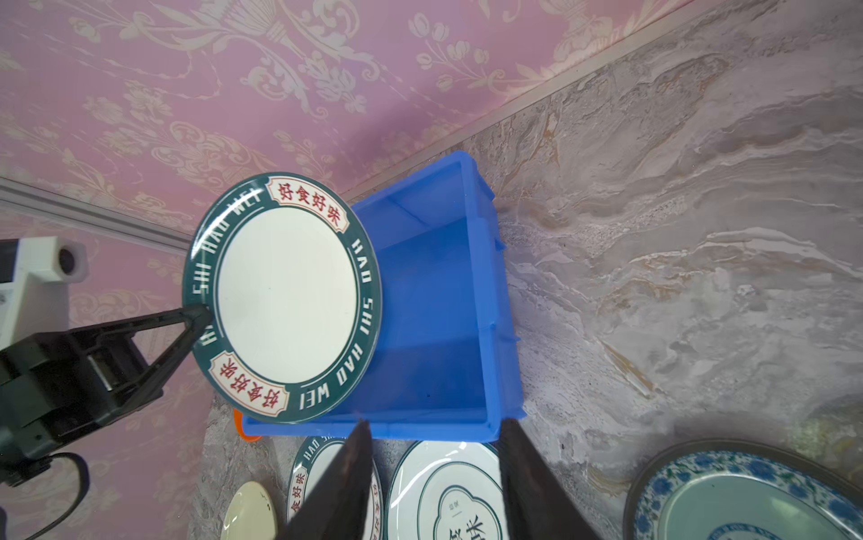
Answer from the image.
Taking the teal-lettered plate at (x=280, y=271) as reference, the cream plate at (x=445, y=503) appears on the right side in the photo.
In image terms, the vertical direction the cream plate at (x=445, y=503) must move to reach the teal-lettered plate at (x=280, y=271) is up.
